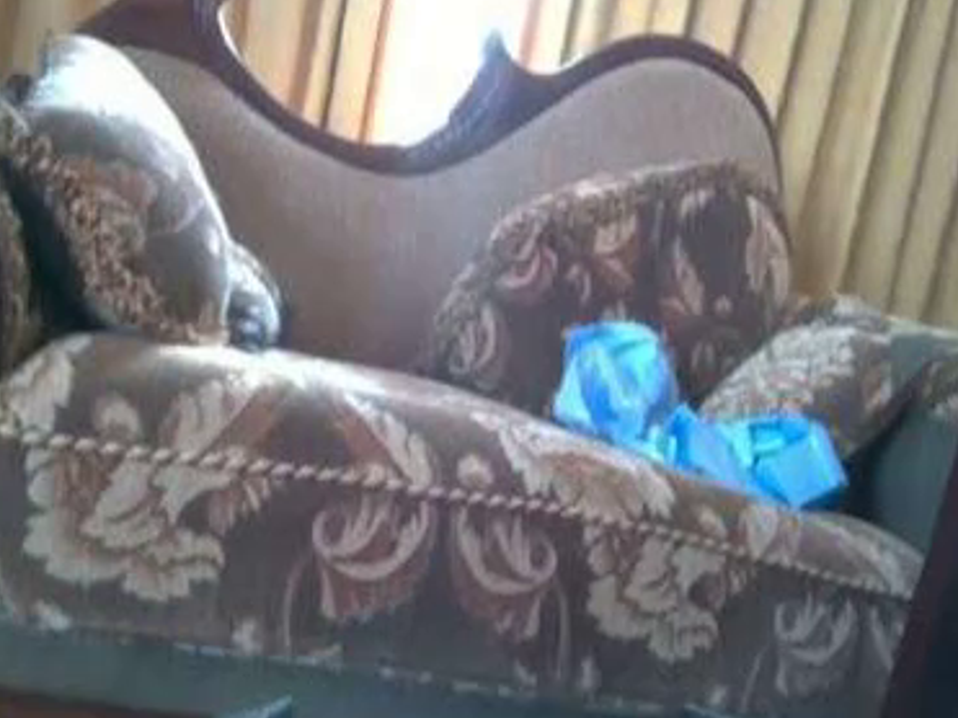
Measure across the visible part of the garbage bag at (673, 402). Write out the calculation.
Actual size ≈ 44.6 cm
Opposite edges: (564, 361), (842, 467)
Apparent size = √((842 - 564)² + (467 - 361)²) = 298 px
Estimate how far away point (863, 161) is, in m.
2.84
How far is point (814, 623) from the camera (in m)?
1.09
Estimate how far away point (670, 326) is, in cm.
167.7
